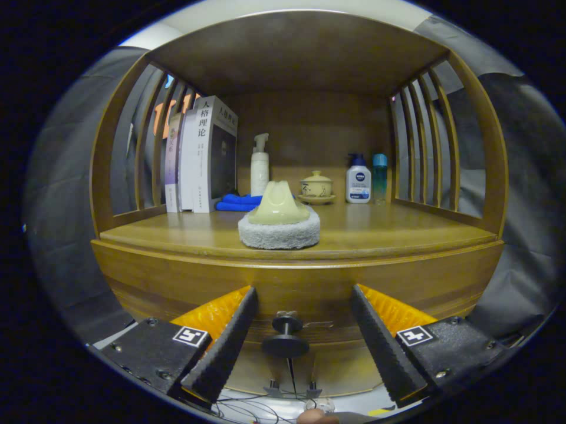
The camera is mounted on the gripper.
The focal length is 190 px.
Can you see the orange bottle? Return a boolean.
false

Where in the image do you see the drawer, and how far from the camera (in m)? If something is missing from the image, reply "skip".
(301, 294), 0.133 m

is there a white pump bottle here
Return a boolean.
true

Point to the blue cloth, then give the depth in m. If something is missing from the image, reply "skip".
(237, 201), 0.354 m

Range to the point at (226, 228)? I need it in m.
around 0.213 m

